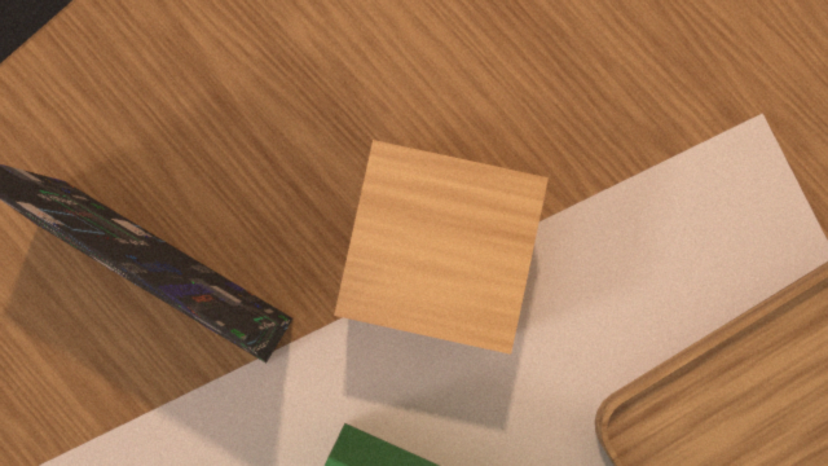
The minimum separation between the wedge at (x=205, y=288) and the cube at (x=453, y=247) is 1.8cm.
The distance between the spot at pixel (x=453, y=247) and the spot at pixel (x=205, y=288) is 6.9cm.
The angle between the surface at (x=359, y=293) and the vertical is 90°.
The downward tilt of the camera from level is 87°.
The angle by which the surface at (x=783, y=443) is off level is 0°.
